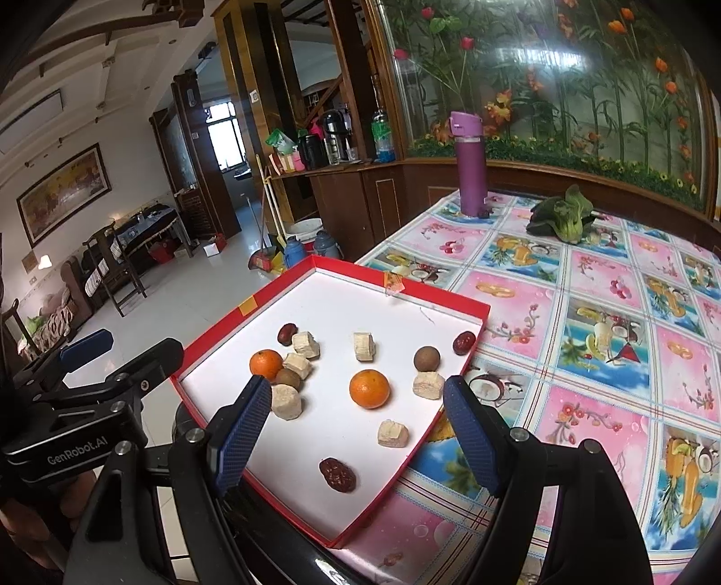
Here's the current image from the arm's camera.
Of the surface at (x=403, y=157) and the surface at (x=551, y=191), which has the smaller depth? the surface at (x=551, y=191)
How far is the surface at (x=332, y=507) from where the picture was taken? around 15.7 centimetres
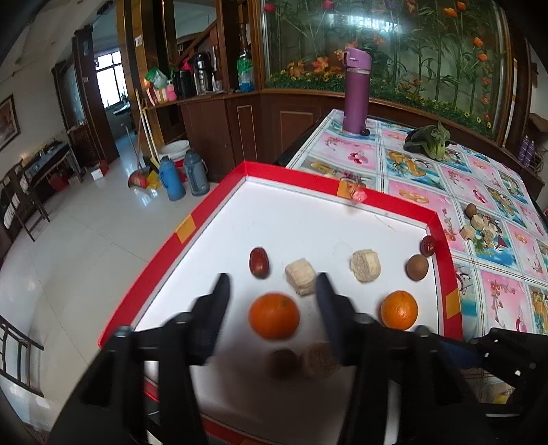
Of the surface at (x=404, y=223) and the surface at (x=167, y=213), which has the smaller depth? the surface at (x=404, y=223)
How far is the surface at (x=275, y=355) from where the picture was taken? around 11.2 centimetres
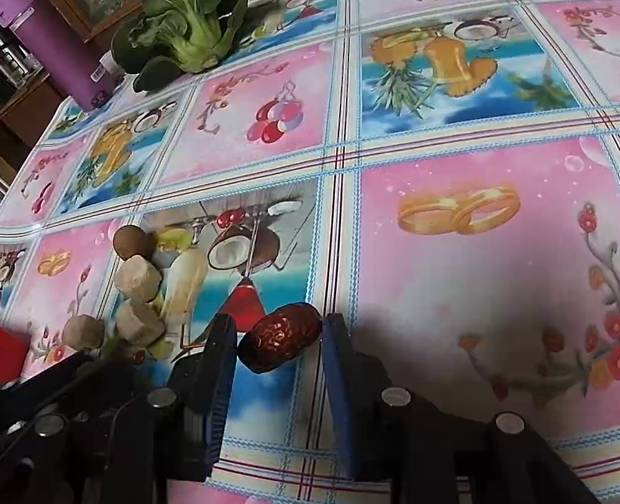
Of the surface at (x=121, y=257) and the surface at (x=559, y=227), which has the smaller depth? the surface at (x=559, y=227)
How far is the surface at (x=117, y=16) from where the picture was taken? around 100.9 centimetres
